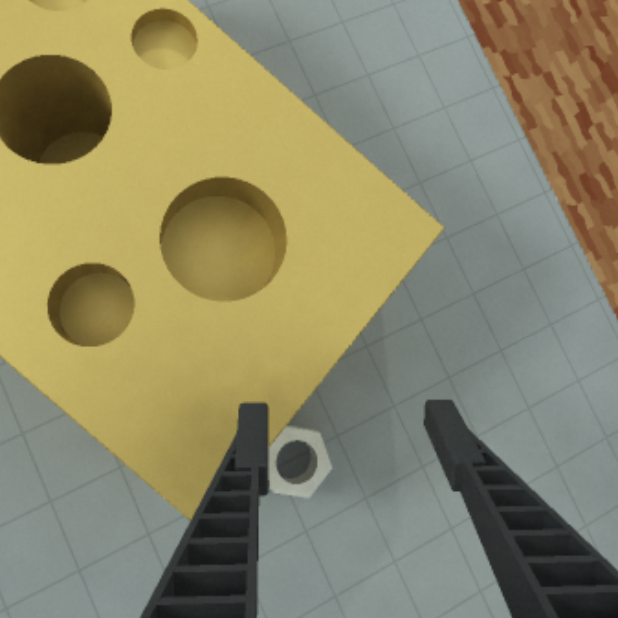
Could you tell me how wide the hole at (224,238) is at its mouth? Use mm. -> around 40 mm
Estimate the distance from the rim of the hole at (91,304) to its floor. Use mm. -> around 22 mm
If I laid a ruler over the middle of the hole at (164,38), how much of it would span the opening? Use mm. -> around 22 mm
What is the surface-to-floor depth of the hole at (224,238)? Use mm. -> around 25 mm
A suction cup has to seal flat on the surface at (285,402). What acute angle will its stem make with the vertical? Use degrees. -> around 0°
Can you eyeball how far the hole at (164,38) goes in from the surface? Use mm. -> around 7 mm
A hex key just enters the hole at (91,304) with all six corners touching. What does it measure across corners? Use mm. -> around 25 mm
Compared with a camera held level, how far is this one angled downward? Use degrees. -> around 77°
